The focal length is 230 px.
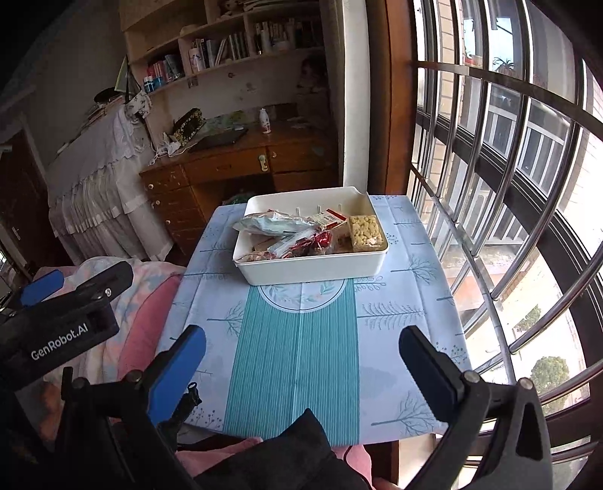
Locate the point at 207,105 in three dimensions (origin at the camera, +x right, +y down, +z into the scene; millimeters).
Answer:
(-672, -1089, 1266)

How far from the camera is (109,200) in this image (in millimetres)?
1121

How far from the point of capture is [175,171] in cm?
111.1

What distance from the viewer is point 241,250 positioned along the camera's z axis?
0.517m

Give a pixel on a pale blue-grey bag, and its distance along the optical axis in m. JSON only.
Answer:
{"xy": [275, 224], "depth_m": 0.462}

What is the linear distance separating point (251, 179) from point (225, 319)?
1331 mm

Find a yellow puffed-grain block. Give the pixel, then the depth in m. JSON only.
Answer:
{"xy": [364, 226], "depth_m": 0.474}

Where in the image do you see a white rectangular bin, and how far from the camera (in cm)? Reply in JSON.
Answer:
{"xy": [313, 270], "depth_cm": 46.1}

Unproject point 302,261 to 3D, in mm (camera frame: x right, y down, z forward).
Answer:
(1, 3, 437)

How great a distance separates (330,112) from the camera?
1.191m

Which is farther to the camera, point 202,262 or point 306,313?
point 202,262

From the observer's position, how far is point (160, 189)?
119.6 cm

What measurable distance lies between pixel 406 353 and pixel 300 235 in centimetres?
45.3

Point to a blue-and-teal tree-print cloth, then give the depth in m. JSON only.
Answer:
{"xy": [298, 358], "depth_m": 0.390}

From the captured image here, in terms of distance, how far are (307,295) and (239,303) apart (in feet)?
0.492

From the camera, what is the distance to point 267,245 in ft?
1.900

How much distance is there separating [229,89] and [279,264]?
1.449m

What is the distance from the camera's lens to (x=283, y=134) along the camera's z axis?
1.050 m

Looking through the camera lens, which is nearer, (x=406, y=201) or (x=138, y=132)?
(x=406, y=201)

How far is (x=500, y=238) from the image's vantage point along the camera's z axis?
45.13 inches

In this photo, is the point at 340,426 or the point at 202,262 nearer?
the point at 340,426
